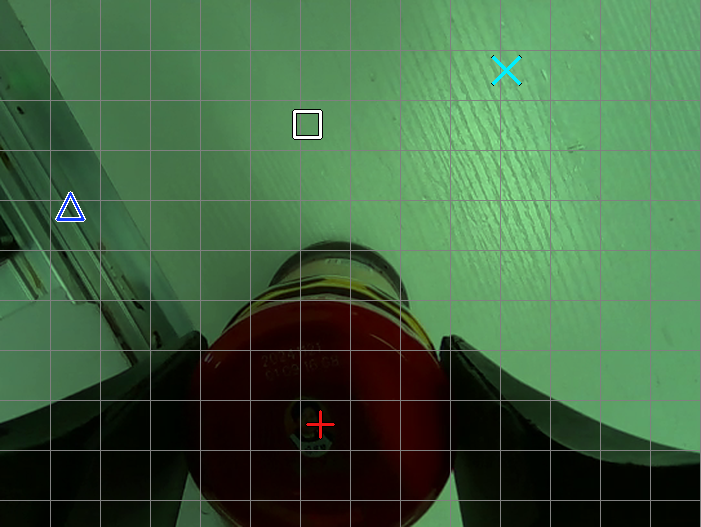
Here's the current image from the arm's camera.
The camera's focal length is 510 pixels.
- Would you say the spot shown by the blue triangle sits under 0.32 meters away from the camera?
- yes
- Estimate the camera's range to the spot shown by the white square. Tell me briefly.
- 0.237 meters.
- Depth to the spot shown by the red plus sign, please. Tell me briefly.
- 0.113 meters, roughly.
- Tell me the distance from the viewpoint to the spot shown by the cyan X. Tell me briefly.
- Maybe 0.231 meters.
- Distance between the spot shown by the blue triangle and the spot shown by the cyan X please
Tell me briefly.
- Somewhere around 0.217 meters.
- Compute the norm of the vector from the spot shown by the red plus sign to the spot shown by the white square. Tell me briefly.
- ~0.160 meters
